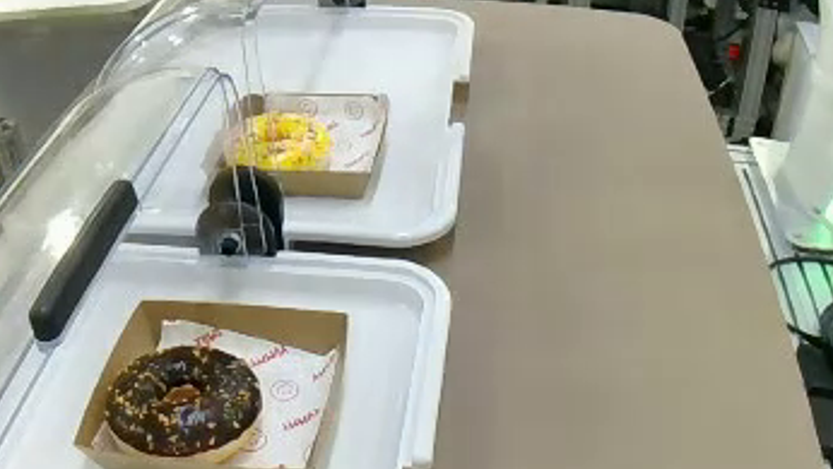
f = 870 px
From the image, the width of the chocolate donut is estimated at 9.3 centimeters.
